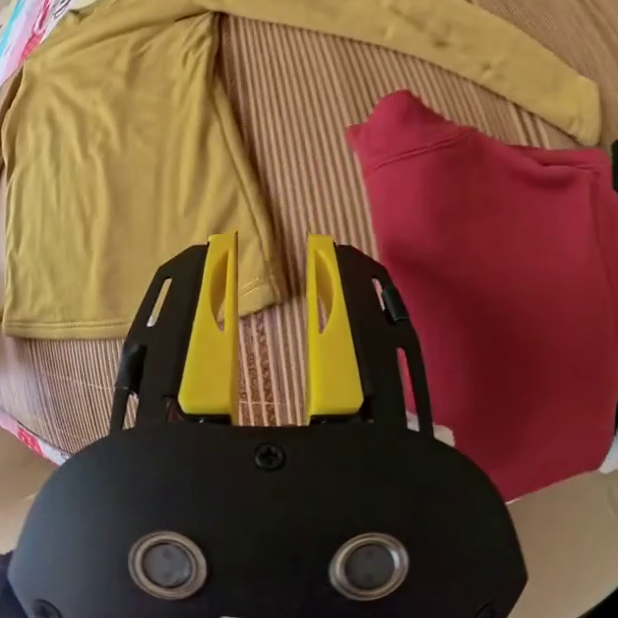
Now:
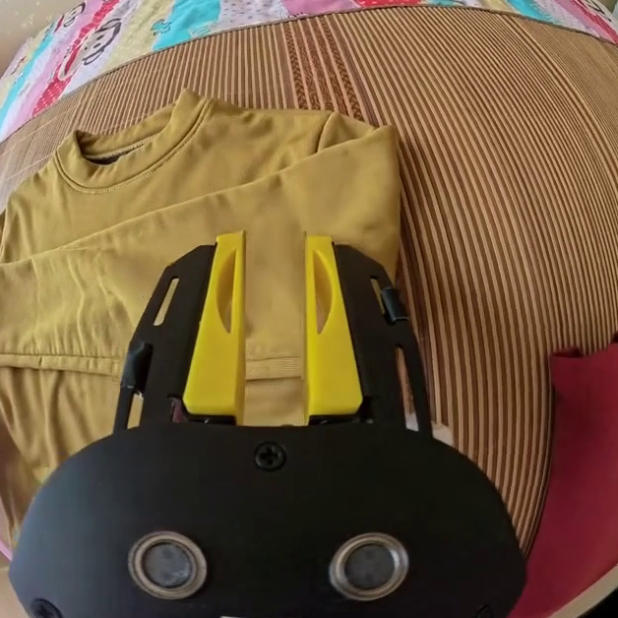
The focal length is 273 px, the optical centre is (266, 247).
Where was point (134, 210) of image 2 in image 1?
[85, 97]
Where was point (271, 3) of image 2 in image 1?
out of view
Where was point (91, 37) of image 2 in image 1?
out of view
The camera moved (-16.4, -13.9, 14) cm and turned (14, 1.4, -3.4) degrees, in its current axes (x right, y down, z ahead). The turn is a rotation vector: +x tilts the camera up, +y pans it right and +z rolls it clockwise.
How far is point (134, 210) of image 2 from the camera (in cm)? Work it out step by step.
Same point in image 1: (85, 97)
Lens distortion: too large to triangulate
Depth ≈ 27.5 cm
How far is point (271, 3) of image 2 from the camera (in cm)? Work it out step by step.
Same point in image 1: out of view, so can't triangulate
Depth ≈ 40.6 cm
